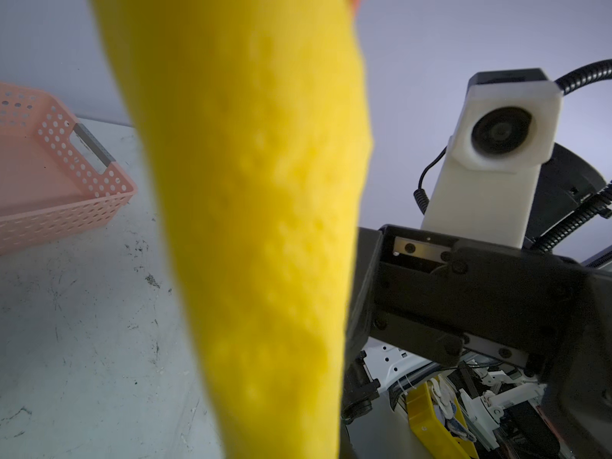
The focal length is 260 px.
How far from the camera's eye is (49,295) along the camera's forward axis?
0.303 m

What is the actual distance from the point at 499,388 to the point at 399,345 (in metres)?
1.414

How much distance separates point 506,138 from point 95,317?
447 millimetres

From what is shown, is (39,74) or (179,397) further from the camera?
(39,74)

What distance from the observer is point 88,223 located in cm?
37.8

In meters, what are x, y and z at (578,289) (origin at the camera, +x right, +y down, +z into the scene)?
(0.123, 0.025, 0.123)

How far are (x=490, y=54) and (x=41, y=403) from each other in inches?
36.44

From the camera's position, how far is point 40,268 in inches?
12.30

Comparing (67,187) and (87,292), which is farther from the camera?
(67,187)

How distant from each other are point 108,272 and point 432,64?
774 millimetres

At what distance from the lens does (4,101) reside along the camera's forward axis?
1.132 feet

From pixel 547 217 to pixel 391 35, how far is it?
61.1cm

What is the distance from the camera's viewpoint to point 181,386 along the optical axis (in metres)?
0.357

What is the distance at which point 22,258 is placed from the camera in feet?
0.995

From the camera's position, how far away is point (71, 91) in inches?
19.94

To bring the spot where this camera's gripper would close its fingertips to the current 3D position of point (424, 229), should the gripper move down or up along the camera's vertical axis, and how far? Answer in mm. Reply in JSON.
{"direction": "up", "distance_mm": 50}

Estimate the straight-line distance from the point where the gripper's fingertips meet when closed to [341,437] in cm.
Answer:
42.6

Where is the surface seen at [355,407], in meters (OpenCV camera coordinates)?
(0.080, 0.274, 0.434)

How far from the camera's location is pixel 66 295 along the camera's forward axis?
0.316 metres

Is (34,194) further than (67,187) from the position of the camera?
No

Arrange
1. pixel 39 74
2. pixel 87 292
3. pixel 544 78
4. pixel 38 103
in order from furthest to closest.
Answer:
1. pixel 39 74
2. pixel 38 103
3. pixel 87 292
4. pixel 544 78

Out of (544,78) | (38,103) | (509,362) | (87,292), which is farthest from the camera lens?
(38,103)

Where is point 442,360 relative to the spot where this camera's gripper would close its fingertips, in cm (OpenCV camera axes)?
(8.4, 2.2, 6.1)

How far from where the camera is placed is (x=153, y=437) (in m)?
0.298

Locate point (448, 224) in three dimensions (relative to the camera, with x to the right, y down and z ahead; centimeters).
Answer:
(8.2, -0.3, 15.4)

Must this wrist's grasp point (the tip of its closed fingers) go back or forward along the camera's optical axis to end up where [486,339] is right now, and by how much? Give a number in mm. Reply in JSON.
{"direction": "forward", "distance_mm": 54}
